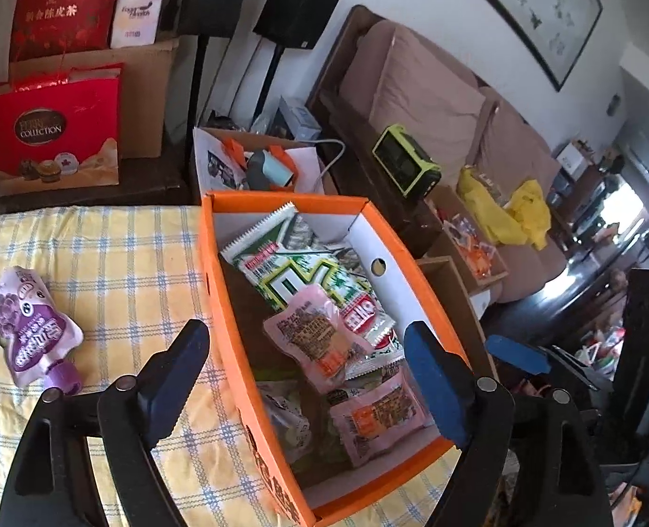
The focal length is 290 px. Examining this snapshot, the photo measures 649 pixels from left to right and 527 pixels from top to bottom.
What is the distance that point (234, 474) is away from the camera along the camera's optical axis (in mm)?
163

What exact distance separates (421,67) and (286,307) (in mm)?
868

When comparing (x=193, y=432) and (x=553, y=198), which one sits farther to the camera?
(x=553, y=198)

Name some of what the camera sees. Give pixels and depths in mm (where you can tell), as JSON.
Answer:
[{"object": "yellow checked table", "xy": [110, 263], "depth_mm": 214}, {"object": "purple pouch", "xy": [30, 334]}, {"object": "orange box", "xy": [285, 200], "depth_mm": 253}]

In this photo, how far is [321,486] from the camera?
6.73 inches

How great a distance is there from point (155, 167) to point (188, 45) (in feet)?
1.33

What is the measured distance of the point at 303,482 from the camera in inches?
6.92

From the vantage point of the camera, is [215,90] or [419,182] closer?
[419,182]

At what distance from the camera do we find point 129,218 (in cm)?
24.7

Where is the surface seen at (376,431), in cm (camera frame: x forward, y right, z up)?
(20.1, 4.3, -13.3)

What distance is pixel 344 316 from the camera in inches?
9.38

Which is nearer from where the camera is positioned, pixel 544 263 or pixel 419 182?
pixel 419 182

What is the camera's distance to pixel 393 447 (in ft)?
0.68

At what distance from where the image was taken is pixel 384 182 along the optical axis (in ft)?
1.86

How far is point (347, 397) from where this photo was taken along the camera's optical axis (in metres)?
0.21

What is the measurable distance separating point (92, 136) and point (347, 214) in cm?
46.8

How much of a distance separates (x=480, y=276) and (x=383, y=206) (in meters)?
0.36

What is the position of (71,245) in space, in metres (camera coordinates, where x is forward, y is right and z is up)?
(0.199, -0.239, 0.013)
